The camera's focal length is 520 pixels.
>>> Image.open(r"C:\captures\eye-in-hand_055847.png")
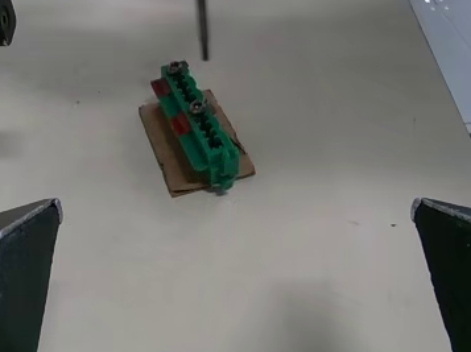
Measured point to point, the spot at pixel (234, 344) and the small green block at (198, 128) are 6.4 cm apart.
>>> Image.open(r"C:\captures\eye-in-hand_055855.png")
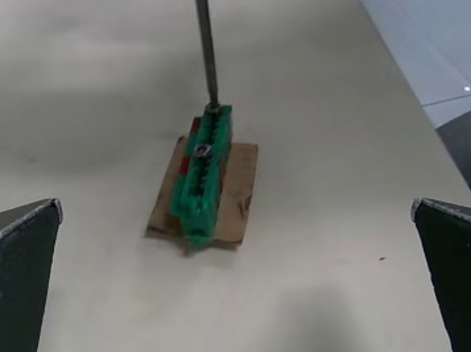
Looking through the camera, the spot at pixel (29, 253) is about 8.4 cm away.
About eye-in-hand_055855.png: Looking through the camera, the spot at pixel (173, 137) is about 17.2 cm away.
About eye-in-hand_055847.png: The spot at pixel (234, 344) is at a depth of 13.0 cm.
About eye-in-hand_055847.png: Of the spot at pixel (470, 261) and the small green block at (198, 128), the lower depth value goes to the spot at pixel (470, 261).
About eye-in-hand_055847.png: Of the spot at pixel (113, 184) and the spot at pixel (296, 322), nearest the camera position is the spot at pixel (296, 322).
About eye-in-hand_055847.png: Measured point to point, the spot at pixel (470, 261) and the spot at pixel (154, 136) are 11.0 cm apart.
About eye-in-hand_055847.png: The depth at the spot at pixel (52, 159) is 16.4 cm.
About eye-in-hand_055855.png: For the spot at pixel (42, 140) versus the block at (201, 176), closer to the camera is the block at (201, 176).
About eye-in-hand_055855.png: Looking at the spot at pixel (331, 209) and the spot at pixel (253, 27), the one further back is the spot at pixel (253, 27).
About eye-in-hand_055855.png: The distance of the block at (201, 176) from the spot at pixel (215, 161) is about 0.6 cm.
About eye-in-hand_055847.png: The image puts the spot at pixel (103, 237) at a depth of 14.7 cm.
